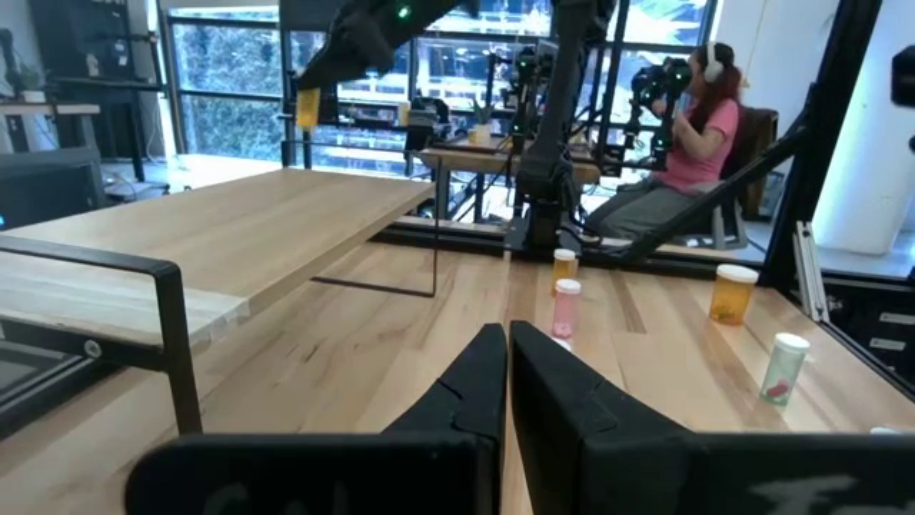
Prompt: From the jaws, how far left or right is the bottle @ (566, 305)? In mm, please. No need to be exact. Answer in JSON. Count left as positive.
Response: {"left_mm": -104}

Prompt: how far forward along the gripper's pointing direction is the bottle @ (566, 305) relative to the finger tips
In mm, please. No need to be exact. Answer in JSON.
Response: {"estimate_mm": 368}

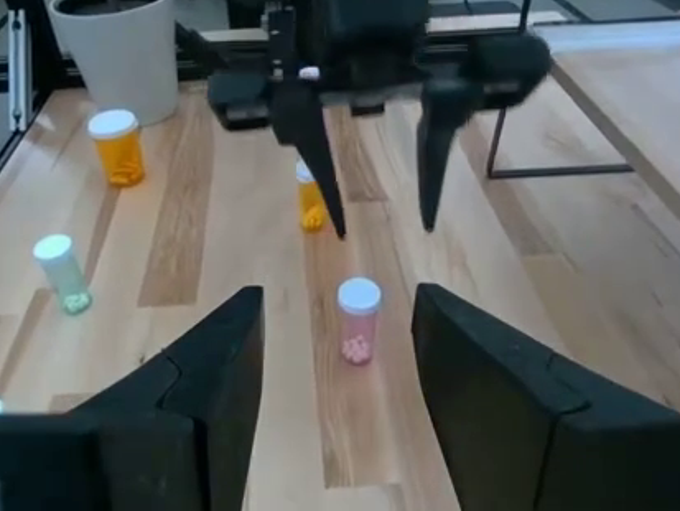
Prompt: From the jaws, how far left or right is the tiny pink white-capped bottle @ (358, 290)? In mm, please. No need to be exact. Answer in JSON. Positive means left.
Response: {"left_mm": -32}

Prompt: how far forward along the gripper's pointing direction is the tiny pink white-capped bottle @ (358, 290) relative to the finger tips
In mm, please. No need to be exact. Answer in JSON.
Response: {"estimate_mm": 202}

